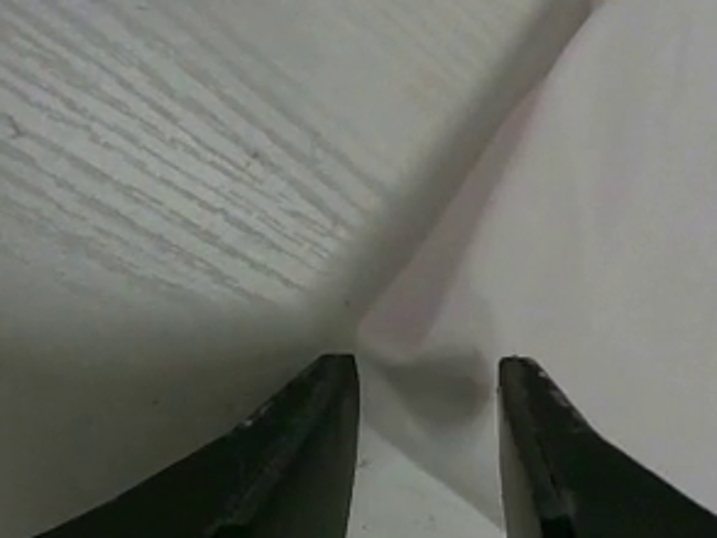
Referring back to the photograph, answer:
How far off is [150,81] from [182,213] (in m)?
0.018

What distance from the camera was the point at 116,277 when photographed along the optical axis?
0.430 feet

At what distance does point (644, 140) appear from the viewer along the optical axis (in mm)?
187

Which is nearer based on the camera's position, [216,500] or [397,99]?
[216,500]

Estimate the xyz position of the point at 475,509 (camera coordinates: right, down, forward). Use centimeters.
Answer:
(2.2, 4.5, 17.6)

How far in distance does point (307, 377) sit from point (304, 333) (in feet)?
0.051

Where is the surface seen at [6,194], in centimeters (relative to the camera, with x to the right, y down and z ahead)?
(-4.3, -0.9, 12.2)

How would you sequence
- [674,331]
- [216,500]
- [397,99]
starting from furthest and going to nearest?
[674,331]
[397,99]
[216,500]

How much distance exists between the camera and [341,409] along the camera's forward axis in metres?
0.140

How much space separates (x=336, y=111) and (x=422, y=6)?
23 millimetres

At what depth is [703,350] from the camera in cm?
21.0

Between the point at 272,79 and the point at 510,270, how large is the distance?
0.190 feet

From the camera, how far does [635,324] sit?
194 millimetres

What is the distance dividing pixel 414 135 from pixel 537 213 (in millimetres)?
32

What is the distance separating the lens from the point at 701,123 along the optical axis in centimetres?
19.7

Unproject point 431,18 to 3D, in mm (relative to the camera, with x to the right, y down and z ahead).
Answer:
(12, -41, 154)

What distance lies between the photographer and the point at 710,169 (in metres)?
0.201

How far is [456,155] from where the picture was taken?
6.33 inches

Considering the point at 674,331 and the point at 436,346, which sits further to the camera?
the point at 674,331

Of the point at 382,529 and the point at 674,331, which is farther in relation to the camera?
the point at 674,331

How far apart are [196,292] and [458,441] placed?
0.194 feet

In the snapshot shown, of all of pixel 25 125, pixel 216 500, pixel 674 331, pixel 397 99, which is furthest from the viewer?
pixel 674 331

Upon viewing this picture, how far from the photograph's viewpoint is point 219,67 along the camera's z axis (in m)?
0.135
